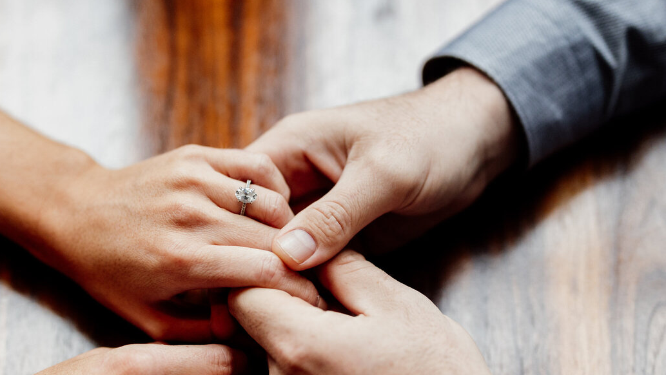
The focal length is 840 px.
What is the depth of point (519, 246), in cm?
55.2
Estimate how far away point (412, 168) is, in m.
0.501
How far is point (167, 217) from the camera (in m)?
0.499
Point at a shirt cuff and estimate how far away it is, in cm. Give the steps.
Position in the image: (534, 68)
Endpoints: (483, 19), (598, 126)
Apparent size = sqrt((598 - 483)^2 + (126 - 19)^2) = 157 px
Actual size: about 10.5 cm
Depth = focal length * actual size / apparent size = 840 * 10.5 / 157 = 56.2 cm
